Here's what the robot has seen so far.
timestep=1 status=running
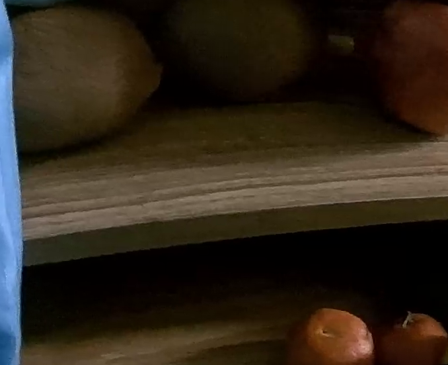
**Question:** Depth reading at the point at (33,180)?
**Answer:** 153 mm

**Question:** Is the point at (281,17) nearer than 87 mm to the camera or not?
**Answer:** nope

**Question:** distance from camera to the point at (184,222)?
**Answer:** 143 mm

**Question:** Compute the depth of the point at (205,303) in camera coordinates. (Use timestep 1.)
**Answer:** 194 mm

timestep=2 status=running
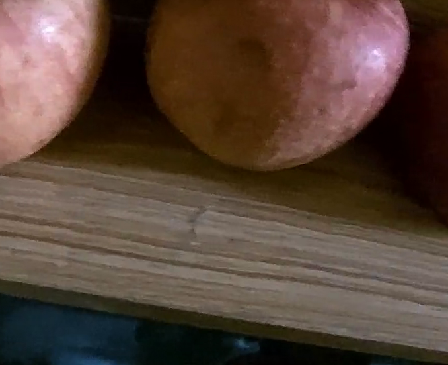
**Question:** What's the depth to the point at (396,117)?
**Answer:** 138 mm

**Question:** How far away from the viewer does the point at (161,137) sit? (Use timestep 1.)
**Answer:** 168 mm

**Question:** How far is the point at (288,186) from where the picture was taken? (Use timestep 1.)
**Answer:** 151 mm

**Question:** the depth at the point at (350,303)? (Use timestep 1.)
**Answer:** 193 mm

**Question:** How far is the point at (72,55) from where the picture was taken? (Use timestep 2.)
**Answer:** 104 mm

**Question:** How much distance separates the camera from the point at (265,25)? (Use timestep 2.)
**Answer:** 101 mm

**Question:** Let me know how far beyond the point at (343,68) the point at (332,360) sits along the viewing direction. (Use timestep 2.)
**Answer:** 42 mm

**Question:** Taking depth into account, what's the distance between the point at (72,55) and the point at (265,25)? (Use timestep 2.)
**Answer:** 42 mm

